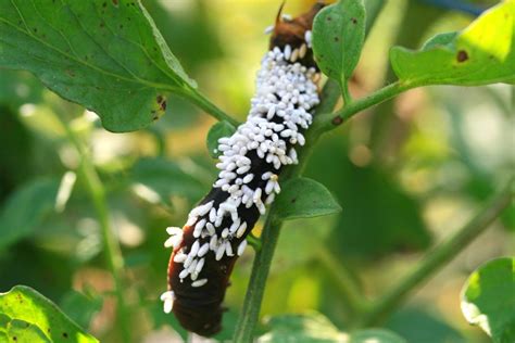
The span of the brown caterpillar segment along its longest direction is 7.1 centimetres.
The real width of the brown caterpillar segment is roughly 1.4 centimetres.
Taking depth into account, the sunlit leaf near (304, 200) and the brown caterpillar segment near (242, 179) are 1.3 centimetres apart.
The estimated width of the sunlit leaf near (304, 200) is 0.8 centimetres.
